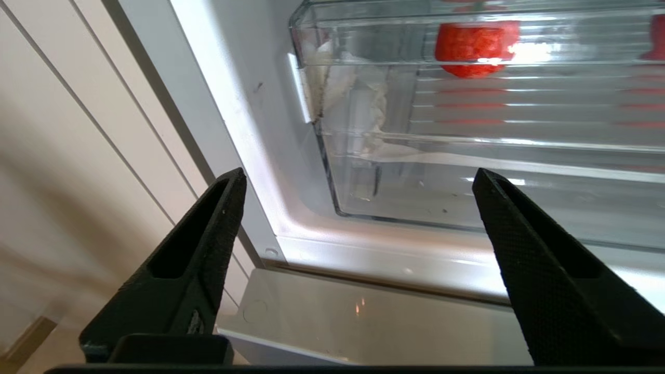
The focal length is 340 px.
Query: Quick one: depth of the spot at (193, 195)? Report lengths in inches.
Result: 13.2 inches.
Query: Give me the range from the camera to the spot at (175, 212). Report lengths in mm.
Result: 366 millimeters.
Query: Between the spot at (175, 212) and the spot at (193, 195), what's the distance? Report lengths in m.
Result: 0.049 meters.
